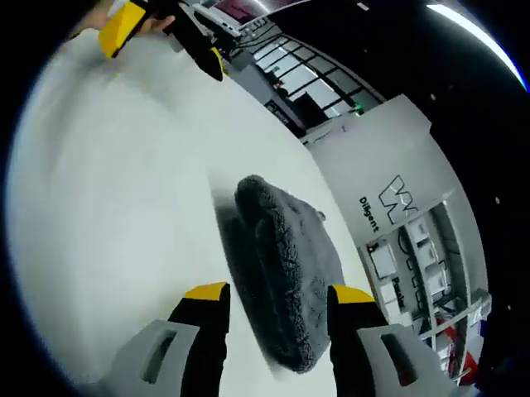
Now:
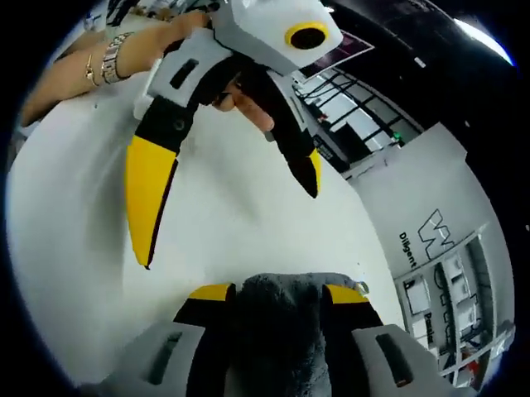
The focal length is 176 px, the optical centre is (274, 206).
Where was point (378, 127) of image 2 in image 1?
[338, 97]
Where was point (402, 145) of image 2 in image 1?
[361, 113]
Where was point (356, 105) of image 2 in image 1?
[317, 76]
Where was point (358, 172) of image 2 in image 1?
[315, 137]
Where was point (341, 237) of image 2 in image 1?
[272, 168]
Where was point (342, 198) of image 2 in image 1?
[283, 142]
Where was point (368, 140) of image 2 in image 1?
[327, 108]
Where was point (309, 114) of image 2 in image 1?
[264, 81]
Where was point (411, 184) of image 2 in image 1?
[371, 150]
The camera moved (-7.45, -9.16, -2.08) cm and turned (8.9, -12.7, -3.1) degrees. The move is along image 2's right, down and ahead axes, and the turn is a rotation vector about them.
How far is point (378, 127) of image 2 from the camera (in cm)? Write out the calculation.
Same point in image 1: (338, 97)
Lens distortion: too large to triangulate
Estimated depth ≈ 312.3 cm
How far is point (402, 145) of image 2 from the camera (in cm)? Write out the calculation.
Same point in image 1: (361, 113)
Lens distortion: too large to triangulate
Estimated depth ≈ 268.9 cm
